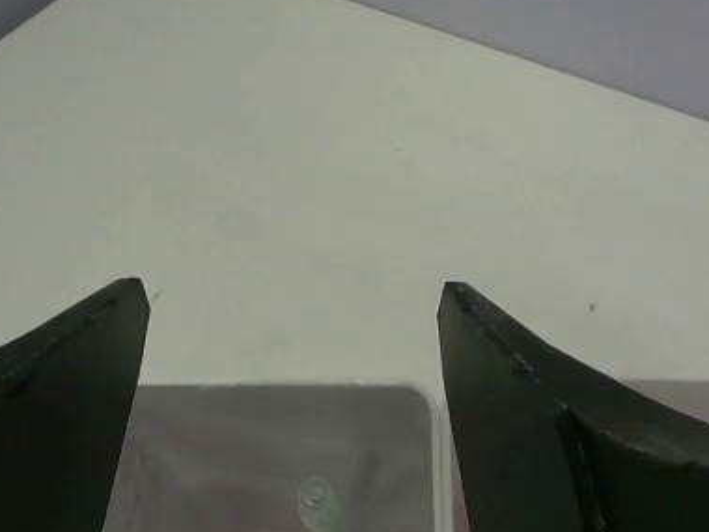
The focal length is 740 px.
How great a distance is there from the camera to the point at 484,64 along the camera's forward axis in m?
0.466

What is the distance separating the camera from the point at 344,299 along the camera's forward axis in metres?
0.379

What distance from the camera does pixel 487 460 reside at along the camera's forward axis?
4.26 inches

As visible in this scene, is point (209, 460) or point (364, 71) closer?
point (209, 460)

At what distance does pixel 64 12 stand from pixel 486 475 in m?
0.580

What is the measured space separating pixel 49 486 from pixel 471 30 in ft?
1.418

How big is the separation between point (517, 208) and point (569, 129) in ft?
0.217

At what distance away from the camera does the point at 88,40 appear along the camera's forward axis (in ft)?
1.785

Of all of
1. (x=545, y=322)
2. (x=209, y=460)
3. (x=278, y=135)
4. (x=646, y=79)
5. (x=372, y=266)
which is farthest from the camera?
(x=278, y=135)

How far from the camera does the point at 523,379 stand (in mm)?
95

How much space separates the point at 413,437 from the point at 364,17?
0.377 metres

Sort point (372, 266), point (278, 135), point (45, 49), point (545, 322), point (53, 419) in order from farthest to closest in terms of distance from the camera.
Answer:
point (45, 49) → point (278, 135) → point (372, 266) → point (545, 322) → point (53, 419)

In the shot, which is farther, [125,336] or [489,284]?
[489,284]

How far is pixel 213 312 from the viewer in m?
0.385

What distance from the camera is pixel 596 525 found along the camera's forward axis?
0.067m

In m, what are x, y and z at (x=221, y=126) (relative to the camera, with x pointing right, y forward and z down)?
(-0.087, 0.467, -0.091)

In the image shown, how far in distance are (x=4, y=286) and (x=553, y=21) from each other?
0.355 m

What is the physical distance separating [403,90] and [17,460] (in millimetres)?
404

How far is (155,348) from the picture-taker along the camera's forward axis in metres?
0.377

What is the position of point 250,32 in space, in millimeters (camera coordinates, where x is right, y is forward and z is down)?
(-76, 519, -170)

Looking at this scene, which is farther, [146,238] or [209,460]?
[146,238]

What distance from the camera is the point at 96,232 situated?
0.428m

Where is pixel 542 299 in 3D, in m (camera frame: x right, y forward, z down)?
(0.091, 0.365, 0.016)
